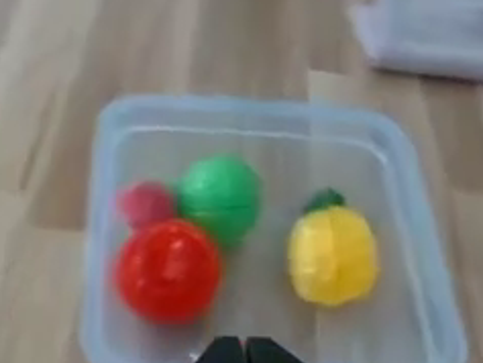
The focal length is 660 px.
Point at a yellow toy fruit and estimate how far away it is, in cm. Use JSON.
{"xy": [331, 255], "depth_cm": 35.4}
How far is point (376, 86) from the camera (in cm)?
50.4
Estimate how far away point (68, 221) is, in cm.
40.0
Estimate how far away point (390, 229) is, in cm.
41.9
